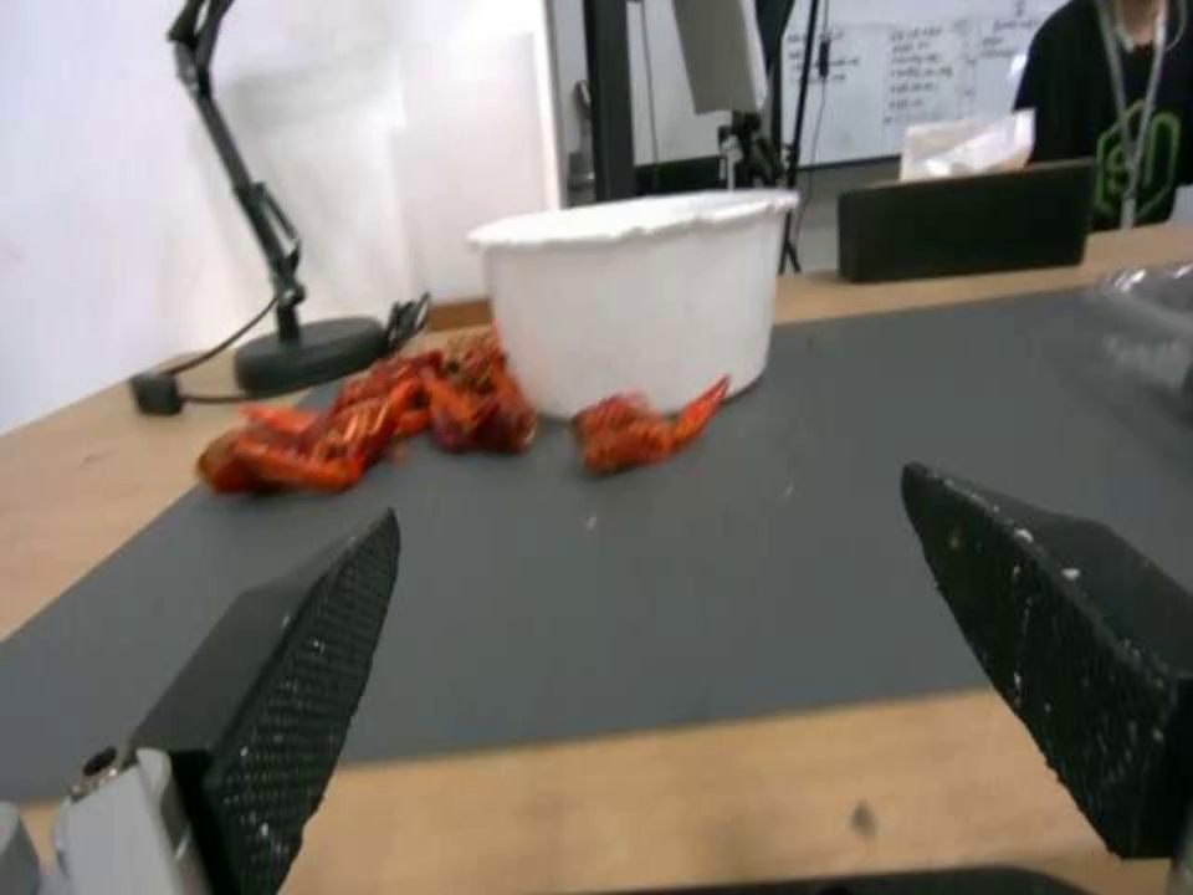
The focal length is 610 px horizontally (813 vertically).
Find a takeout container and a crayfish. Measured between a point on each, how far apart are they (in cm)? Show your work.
Takeout container: pixel (644, 296), depth ≈ 33.6 cm
Crayfish: pixel (457, 393), depth ≈ 40.3 cm
Gap across the image ≈ 12.3 cm
Depth gap = 40.3 - 33.6 = 6.7 cm
Straight-line distance = sqrt(gap across the image^2 + depth gap^2) = sqrt(12.3^2 + 6.7^2) = 14.0 cm
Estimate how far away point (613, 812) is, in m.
0.153
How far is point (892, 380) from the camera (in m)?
0.386
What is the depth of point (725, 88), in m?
1.291
